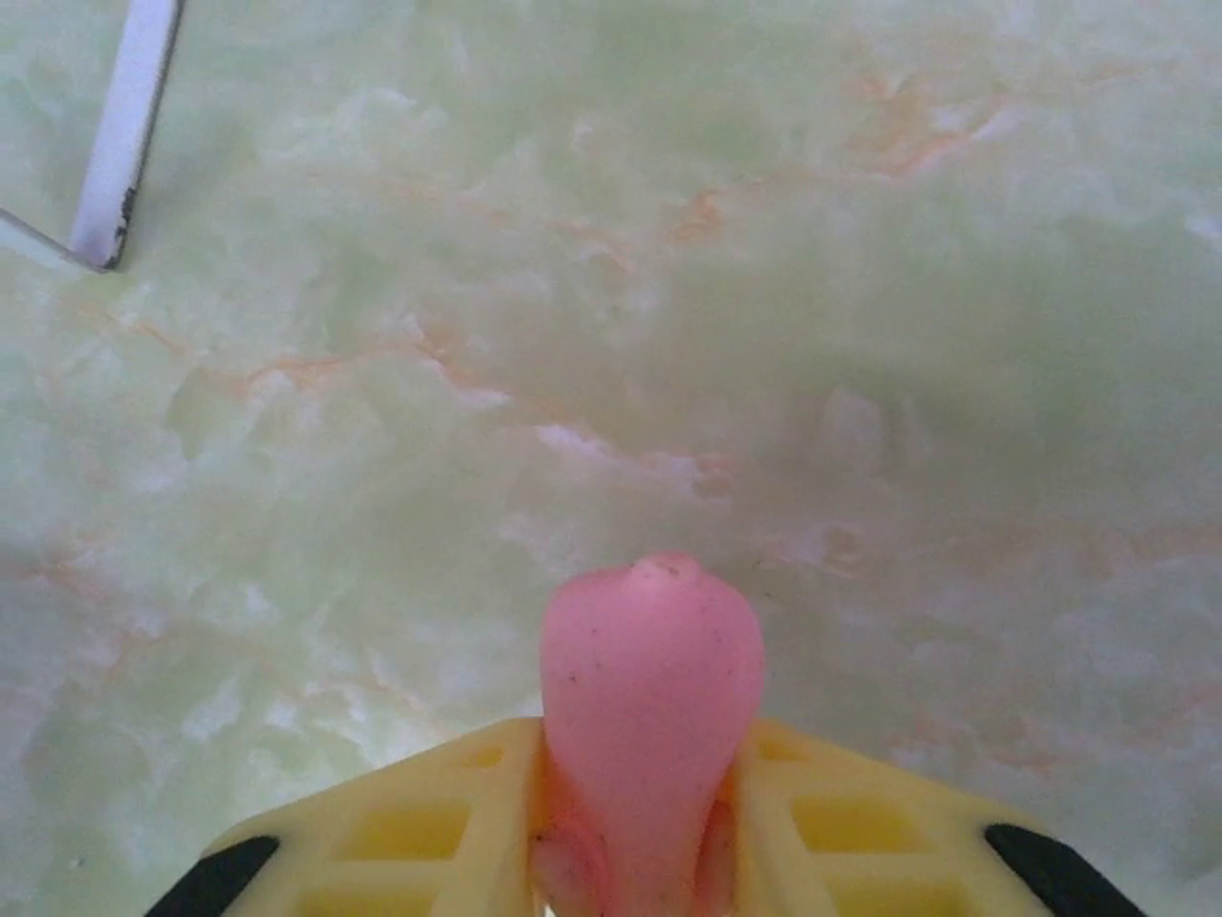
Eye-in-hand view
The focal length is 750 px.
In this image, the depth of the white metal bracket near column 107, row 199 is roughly 6.7 inches.
